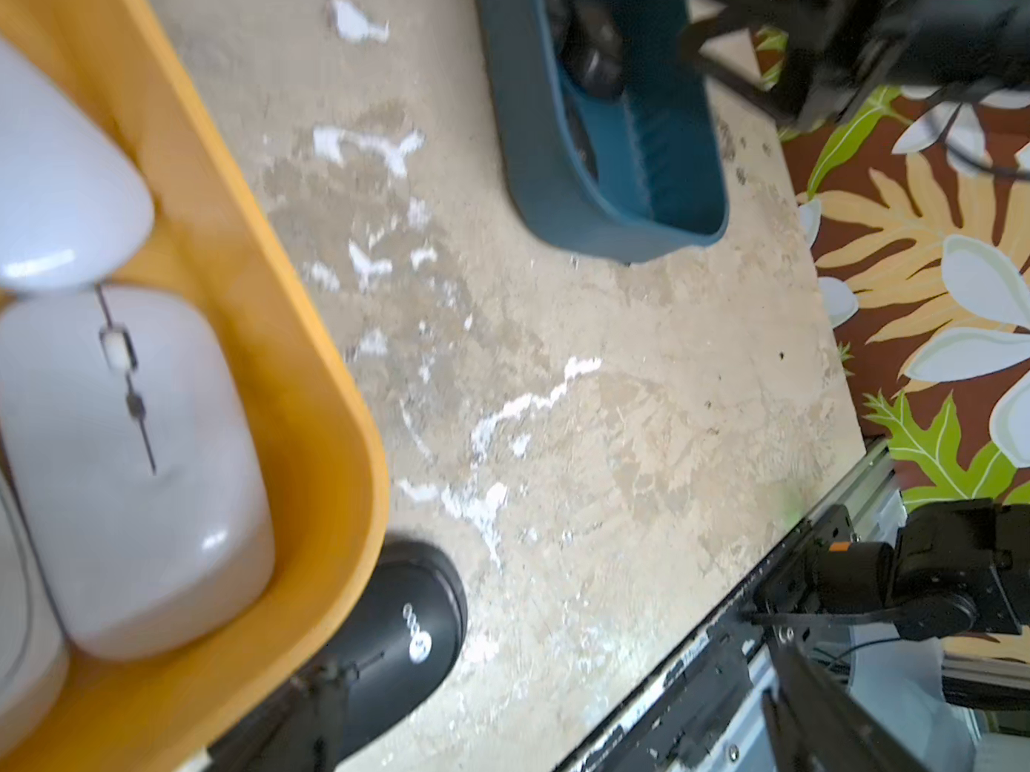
Okay, and how long is the white mice?
A: 0.108m B: 0.215m
A
What's the as-the-crow-flies distance from the yellow bin at (x=317, y=396) to the white mice at (x=124, y=466)?
A: 0.055m B: 0.033m
A
